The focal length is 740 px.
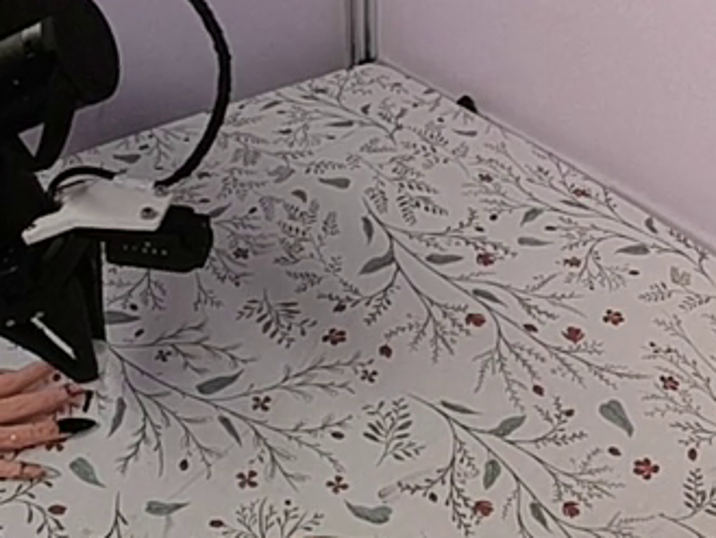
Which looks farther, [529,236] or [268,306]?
[529,236]

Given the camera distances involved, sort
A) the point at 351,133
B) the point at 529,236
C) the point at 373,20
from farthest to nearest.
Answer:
the point at 373,20 > the point at 351,133 > the point at 529,236

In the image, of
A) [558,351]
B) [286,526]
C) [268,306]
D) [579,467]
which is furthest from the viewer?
[268,306]

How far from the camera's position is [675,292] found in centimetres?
56.4

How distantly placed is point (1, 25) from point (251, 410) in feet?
0.947

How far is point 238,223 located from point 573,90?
1.165ft

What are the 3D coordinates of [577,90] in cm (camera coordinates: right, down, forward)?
(22.0, -17.5, 70.2)

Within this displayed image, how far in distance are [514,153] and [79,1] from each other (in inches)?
20.10

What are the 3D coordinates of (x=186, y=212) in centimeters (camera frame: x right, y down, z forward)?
(-8.7, -2.8, 36.8)

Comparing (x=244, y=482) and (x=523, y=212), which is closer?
(x=244, y=482)

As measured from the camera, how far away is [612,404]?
1.568ft

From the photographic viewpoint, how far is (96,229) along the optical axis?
35.5cm

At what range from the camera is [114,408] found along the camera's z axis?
1.566 feet

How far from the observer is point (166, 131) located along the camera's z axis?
790 mm

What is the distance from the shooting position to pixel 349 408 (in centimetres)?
48.2

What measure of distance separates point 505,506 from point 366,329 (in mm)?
175

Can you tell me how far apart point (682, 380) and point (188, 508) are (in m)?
0.344

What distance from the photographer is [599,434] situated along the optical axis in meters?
0.457

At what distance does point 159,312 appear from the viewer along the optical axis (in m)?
0.553

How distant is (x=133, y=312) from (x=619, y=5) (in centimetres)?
49.7

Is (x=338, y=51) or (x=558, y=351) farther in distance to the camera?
(x=338, y=51)

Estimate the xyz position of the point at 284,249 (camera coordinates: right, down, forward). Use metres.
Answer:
(-0.062, -0.016, 0.617)

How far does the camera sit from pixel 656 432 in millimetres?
456
